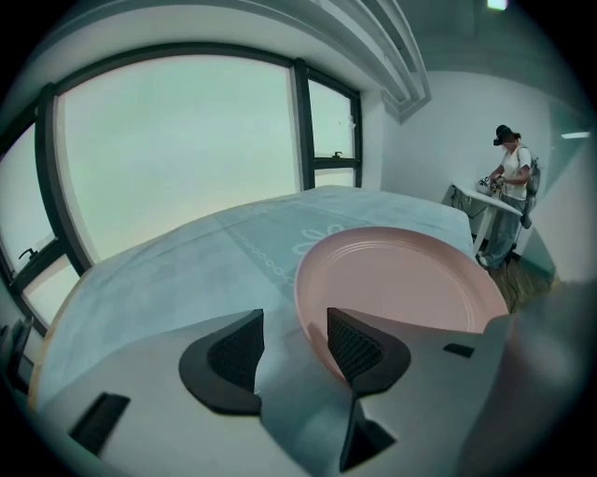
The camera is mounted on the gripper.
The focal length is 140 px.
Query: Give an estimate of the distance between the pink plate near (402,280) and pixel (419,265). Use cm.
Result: Straight line: 4.1 cm.
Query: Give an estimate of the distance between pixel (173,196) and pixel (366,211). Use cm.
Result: Straight line: 96.5 cm.
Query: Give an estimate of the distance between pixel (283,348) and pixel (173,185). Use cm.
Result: Straight line: 94.5 cm.
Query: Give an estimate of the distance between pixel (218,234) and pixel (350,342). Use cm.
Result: Straight line: 39.0 cm.
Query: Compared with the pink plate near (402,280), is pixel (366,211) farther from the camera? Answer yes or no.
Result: Yes
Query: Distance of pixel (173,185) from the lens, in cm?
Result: Its depth is about 61.5 cm.
